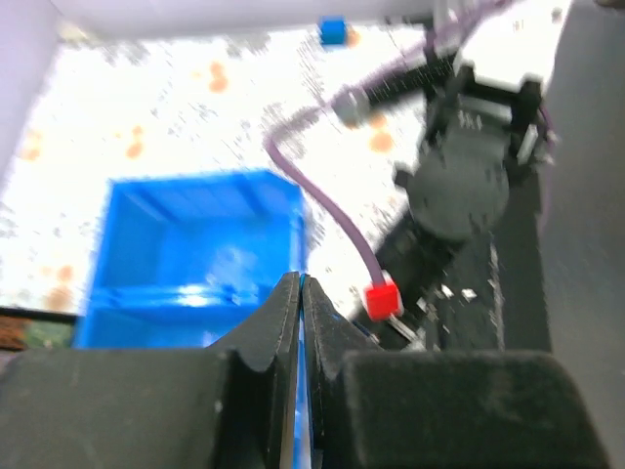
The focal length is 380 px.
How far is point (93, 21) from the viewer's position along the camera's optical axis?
2.543 ft

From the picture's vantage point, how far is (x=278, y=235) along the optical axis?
1.770 ft

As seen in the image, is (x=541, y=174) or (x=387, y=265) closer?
(x=387, y=265)

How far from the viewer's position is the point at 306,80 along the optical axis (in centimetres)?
63.3

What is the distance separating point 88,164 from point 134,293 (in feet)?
1.116

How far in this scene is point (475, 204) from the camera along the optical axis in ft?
0.721

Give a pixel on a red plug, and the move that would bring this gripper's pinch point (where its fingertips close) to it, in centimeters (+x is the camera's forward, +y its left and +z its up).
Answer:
(381, 298), offset (7.6, -4.6, -1.8)

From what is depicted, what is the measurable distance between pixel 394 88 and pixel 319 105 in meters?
0.118

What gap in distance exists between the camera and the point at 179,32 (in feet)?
2.477

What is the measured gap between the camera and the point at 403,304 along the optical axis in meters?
0.285

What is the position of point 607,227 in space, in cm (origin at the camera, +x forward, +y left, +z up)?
(47.4, -38.0, 1.4)

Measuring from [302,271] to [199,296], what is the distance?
5.05 inches

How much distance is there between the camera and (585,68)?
1.834 feet

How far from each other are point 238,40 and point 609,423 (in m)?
0.768

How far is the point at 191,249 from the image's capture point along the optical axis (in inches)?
21.74

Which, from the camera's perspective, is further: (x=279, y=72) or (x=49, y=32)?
(x=49, y=32)

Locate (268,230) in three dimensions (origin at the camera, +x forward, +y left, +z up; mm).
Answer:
(545, 52, 11)

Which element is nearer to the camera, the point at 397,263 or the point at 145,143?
the point at 397,263
